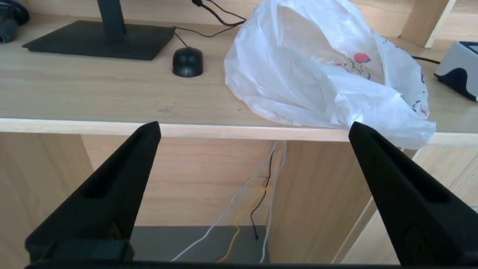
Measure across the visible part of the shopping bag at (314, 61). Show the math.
True span ≈ 28.8 cm
Edge pixels: (232, 45), (425, 84)
Apparent span = sqrt((425 - 232)^2 + (84 - 45)^2) = 197 px
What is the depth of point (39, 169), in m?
0.704
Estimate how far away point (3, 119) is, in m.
0.276
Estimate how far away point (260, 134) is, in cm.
30.3
